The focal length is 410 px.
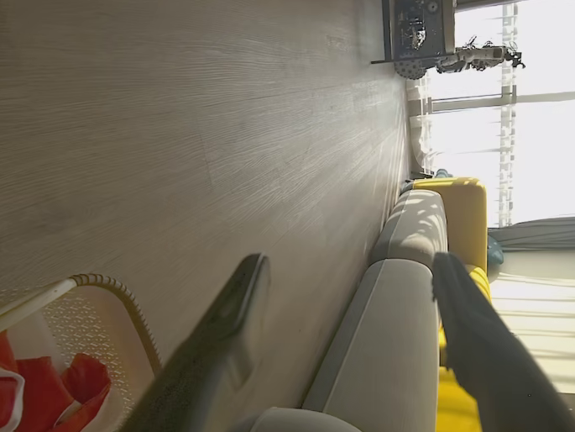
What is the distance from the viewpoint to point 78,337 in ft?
1.493

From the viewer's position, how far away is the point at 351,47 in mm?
1802

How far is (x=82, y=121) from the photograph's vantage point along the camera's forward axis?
56.6 centimetres

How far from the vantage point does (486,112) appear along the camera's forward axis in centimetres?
335.6

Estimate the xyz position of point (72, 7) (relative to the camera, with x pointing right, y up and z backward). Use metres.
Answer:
(-0.266, 0.262, -0.554)

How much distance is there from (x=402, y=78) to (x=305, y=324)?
2604 millimetres

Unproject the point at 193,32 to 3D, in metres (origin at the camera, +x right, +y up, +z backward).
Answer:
(-0.167, 0.333, -0.774)

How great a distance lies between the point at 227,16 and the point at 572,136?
11.444 feet

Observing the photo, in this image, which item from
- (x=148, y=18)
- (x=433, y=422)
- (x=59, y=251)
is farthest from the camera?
(x=433, y=422)

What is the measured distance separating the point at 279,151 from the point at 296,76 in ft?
0.878

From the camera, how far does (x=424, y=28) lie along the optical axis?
295.8 cm

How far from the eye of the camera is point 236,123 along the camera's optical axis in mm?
905

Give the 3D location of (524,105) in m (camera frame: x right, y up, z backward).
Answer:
(2.044, 0.972, -3.244)

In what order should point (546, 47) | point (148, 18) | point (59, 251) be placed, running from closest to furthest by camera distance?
point (59, 251), point (148, 18), point (546, 47)

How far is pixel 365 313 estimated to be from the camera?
4.651ft

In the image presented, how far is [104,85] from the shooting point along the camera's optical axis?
598mm

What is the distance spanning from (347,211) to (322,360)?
0.608 m

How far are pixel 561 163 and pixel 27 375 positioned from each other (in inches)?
155.94

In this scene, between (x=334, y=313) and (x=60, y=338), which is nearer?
(x=60, y=338)

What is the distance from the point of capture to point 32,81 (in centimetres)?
50.7

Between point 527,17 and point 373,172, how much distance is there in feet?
7.287

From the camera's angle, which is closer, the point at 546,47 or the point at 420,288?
the point at 420,288

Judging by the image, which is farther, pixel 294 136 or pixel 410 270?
pixel 410 270
